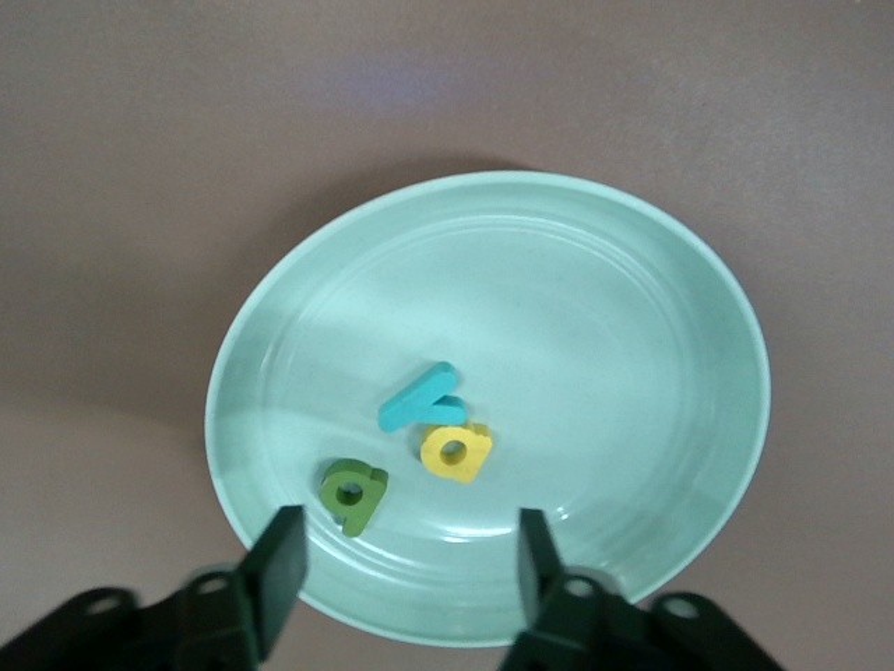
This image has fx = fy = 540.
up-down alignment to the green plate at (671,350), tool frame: 5 cm up.
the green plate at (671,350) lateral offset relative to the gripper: 9 cm to the right.
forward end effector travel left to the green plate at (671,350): 4 cm.
